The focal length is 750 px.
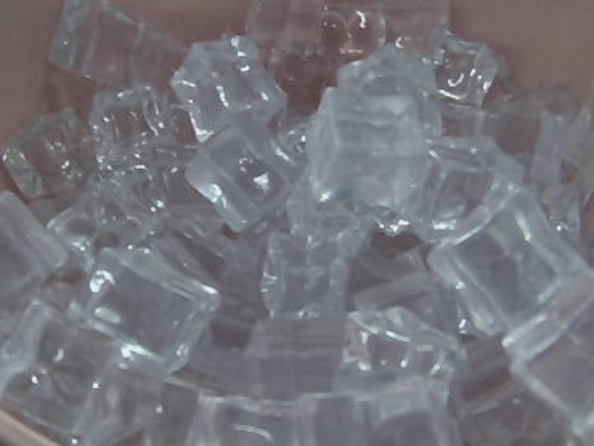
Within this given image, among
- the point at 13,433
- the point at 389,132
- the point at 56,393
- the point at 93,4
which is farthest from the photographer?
the point at 93,4

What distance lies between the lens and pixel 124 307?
0.166 metres

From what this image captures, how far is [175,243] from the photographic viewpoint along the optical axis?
19.5cm

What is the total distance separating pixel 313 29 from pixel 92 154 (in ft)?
0.270

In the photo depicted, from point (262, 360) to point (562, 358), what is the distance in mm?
65

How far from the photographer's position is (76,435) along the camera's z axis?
134mm

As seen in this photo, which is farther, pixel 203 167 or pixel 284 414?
pixel 203 167

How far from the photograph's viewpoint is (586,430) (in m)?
0.130

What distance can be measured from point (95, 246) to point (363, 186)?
0.224 ft

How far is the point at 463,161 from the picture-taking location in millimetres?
187

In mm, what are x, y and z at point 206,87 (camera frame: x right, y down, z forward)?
(-26, -38, 211)

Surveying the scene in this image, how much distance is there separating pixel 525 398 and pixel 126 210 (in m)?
0.106

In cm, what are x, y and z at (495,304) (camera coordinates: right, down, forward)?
(4.4, 1.8, 16.6)

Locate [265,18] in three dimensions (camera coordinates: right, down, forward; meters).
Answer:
(-0.010, -0.065, 0.239)

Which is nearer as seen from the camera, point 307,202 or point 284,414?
point 284,414

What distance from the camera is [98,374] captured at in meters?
0.142

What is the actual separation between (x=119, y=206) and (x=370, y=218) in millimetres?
64

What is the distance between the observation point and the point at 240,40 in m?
0.219

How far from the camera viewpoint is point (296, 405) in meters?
0.136

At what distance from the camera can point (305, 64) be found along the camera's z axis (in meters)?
0.241

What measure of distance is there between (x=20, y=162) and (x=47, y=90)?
27 millimetres

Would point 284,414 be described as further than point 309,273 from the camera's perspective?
No

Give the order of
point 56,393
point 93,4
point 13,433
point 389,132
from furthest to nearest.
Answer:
point 93,4 > point 389,132 > point 56,393 > point 13,433
